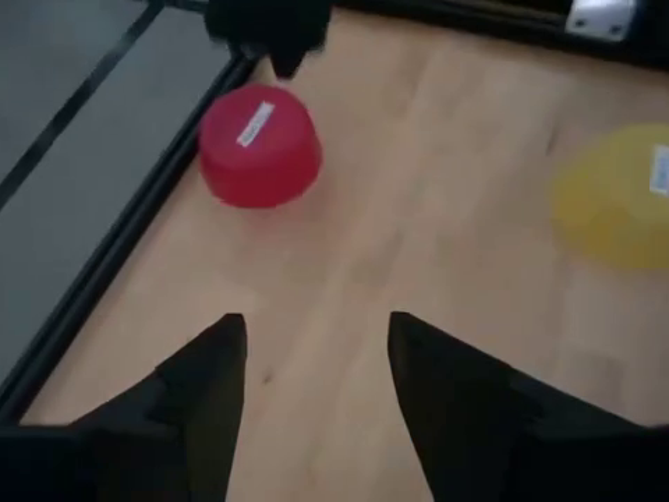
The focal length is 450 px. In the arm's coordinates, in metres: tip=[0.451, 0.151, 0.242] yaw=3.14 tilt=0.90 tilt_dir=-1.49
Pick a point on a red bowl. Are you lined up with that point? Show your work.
Red bowl: at (258, 147)
Spot straight below the gripper: (332, 458)
Error right in the image ≈ -0.048 m
Error up in the image ≈ 0.241 m
Image right, in the arm's axes = (cos(yaw), sin(yaw)) = (cos(3.14), sin(3.14)) = (-1.000, 0.002)
Image up, in the arm's axes = (-sin(yaw), cos(yaw)) = (-0.002, -1.000)
Move = error right × image right + error up × image up = -0.048 × (-1.000, 0.002) + 0.241 × (-0.002, -1.000) = (0.048, -0.241) m
Goal = tip + move = (0.451, 0.151) + (0.048, -0.241) = (0.499, -0.090) m
Distance to move = √(0.048² + (-0.241)²) = 0.246 m
Lined up (within 0.02 m)? 0.246 ≥ 0.02, so no
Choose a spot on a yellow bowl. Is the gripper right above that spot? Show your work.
Yellow bowl: at (647, 195)
Spot straight below the gripper: (332, 458)
Error right in the image ≈ 0.239 m
Error up in the image ≈ 0.164 m
Image right, in the arm's axes = (cos(yaw), sin(yaw)) = (cos(3.14), sin(3.14)) = (-1.000, 0.002)
Image up, in the arm's axes = (-sin(yaw), cos(yaw)) = (-0.002, -1.000)
Move = error right × image right + error up × image up = 0.239 × (-1.000, 0.002) + 0.164 × (-0.002, -1.000) = (-0.239, -0.164) m
Goal = tip + move = (0.451, 0.151) + (-0.239, -0.164) = (0.212, -0.013) m
Distance to move = √((-0.239)² + (-0.164)²) = 0.290 m
Lined up (within 0.02 m)? 0.290 ≥ 0.02, so no
